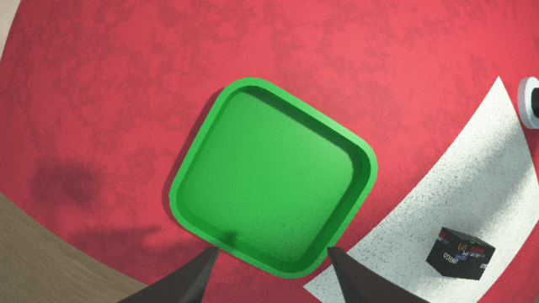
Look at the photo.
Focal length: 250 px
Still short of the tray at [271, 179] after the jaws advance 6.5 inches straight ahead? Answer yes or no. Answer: No.
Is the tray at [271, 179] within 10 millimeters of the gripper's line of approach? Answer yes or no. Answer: No.
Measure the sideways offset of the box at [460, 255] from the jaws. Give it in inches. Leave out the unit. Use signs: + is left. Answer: -9.4
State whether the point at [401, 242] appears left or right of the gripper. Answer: right
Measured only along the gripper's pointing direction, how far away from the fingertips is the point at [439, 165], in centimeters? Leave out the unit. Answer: 12.5
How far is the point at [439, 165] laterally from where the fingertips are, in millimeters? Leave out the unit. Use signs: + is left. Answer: -212
